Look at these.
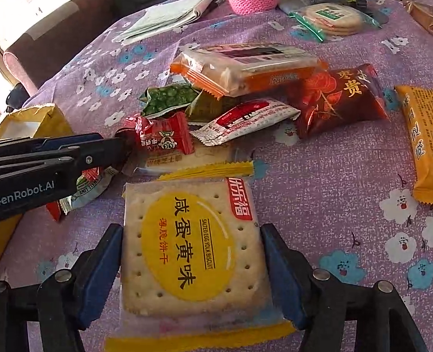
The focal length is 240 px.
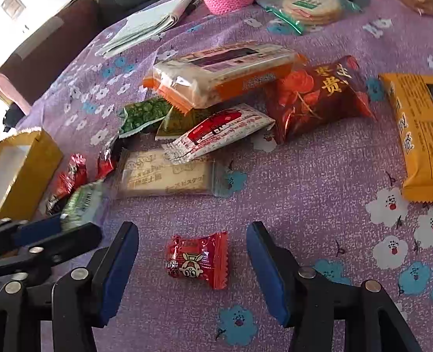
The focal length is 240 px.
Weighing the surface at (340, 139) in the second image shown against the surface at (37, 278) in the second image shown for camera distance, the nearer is the surface at (37, 278) in the second image shown.
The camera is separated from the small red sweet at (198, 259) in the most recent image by 122 mm.
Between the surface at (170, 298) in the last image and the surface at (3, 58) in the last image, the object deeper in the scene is the surface at (3, 58) in the last image.
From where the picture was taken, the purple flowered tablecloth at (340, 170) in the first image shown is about 134 mm away.
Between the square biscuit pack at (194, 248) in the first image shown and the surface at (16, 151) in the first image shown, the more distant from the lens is the surface at (16, 151) in the first image shown.
